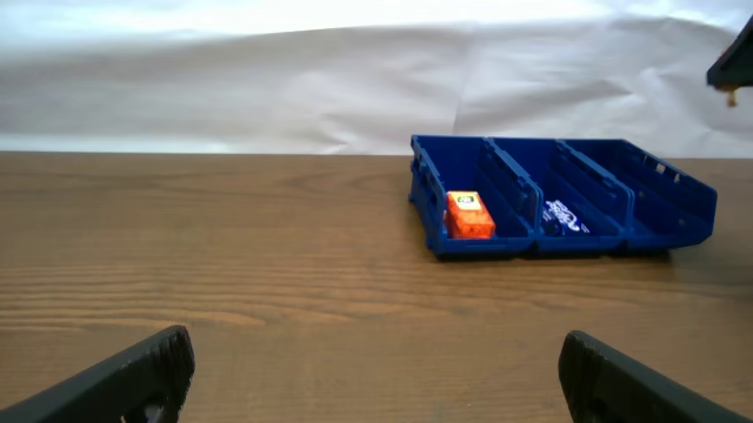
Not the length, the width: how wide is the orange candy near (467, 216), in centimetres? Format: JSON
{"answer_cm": 4.6}
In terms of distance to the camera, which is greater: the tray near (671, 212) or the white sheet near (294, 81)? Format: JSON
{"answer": "white sheet"}
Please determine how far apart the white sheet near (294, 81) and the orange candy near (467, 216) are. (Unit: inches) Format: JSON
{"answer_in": 13.0}
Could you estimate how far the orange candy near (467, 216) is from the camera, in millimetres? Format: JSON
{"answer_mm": 395}
